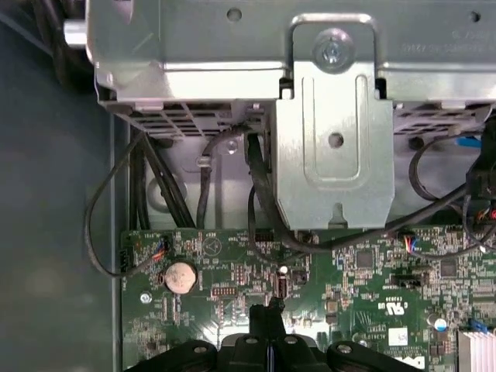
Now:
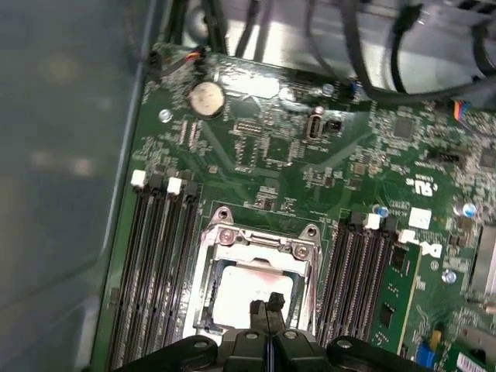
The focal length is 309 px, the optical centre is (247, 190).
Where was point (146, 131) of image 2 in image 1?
[131, 315]
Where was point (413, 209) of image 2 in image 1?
[390, 330]
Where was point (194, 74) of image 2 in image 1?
[163, 254]
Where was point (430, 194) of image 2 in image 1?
[402, 312]
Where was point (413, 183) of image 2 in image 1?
[385, 306]
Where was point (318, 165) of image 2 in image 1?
[295, 311]
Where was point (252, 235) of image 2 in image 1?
out of view
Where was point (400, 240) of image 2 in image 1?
out of view
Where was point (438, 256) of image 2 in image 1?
[422, 367]
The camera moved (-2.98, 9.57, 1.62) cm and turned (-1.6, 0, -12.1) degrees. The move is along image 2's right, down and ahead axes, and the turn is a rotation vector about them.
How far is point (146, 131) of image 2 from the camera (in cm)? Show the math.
Same point in image 1: (131, 315)
Lens distortion: small
Corrected for the turn = (131, 315) rotated by (1.6, 0, 12.1) degrees = (110, 278)
Parallax in y = 278 - 131 = 147 px
Pixels from centre = 278 - 190 = 88 px
Depth = (focal length * move down - pixels from centre * move ahead) / parallax = (309 * 9.57 - 88 * 1.62) / 147 = (2957.13 - 142.56) / 147 = 2814.57 / 147 = 19.1 cm
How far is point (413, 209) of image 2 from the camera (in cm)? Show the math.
Same point in image 1: (390, 330)
Lens distortion: small
Corrected for the turn = (390, 330) rotated by (1.6, 0, 12.1) degrees = (357, 346)
Parallax in y = 346 - 209 = 137 px
Pixels from centre = 346 - 190 = 156 px
Depth = (focal length * move down - pixels from centre * move ahead) / parallax = (309 * 9.57 - 156 * 1.62) / 137 = (2957.13 - 252.72) / 137 = 2704.41 / 137 = 19.7 cm
